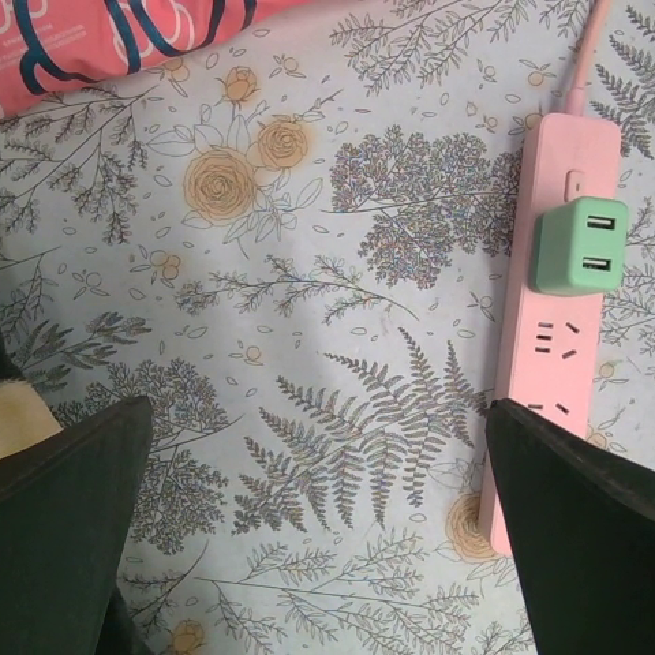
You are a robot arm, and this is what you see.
Question: Would the teal plug at (580, 231) have to move leftward in the picture to reach its centre?
Answer: Yes.

Question: If you rotated this photo by 180 degrees, would the pink power strip at (549, 344) be the higher of the two, compared with the teal plug at (580, 231)?
Answer: Yes.

Question: Reading the picture as a north-up map, is the pink power strip at (549, 344) further north than the teal plug at (580, 231)?
Answer: No.

Question: If the pink power strip at (549, 344) were pushed sideways toward the image's middle, would it go right or left?
Answer: Left.

